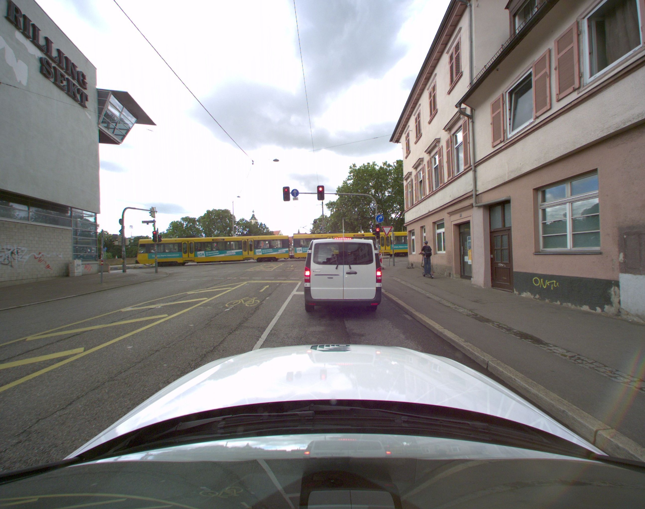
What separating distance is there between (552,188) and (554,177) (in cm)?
38

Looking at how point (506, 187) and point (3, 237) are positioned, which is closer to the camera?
point (506, 187)

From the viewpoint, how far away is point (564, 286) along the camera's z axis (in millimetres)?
5993

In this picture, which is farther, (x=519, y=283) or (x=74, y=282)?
(x=74, y=282)

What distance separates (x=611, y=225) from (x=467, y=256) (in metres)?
5.86

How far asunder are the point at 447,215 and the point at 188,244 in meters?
29.4

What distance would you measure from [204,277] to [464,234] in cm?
1461

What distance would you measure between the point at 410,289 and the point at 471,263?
2972mm

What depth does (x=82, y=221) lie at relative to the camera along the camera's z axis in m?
18.0

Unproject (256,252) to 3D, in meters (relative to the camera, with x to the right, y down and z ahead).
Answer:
(-9.15, -0.07, 31.35)

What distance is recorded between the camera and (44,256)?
14795mm

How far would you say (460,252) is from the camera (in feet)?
36.9

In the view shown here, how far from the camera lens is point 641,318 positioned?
177 inches

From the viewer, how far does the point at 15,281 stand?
1308 centimetres

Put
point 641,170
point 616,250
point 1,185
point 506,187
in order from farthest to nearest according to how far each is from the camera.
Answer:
point 1,185 → point 506,187 → point 616,250 → point 641,170

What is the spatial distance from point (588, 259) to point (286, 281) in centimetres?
1029

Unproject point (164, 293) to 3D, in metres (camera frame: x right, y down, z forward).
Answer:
(-6.24, 1.54, 9.25)

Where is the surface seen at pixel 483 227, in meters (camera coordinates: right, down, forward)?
(5.84, -0.96, 9.00)

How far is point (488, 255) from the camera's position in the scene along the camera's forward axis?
29.5 ft

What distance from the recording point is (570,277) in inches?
230

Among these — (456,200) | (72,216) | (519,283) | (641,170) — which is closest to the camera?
(641,170)

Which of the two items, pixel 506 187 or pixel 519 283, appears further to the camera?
pixel 506 187

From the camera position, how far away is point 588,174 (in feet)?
18.2
